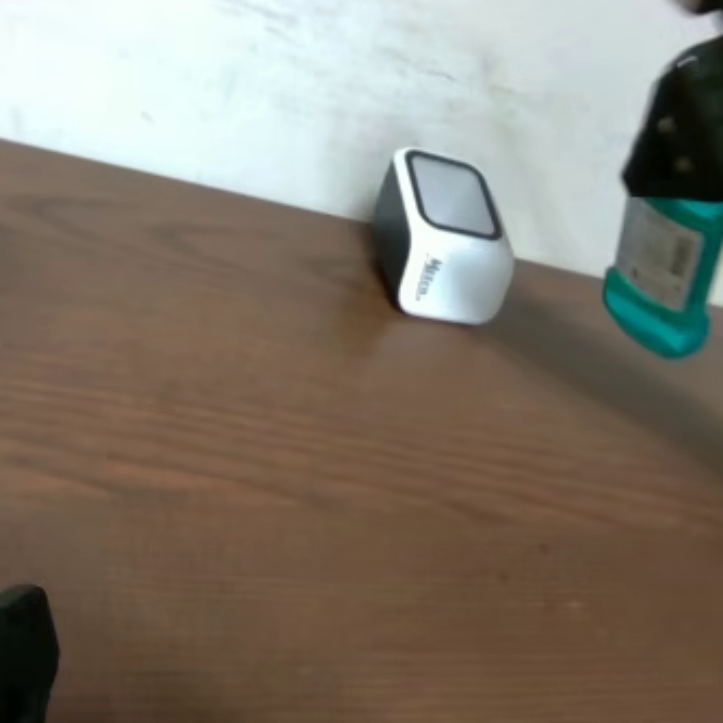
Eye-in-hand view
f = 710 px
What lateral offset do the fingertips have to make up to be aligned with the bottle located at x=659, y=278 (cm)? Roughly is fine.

14 centimetres right

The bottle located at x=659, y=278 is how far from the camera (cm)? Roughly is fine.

Approximately 36 centimetres

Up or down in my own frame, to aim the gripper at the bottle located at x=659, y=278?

Down

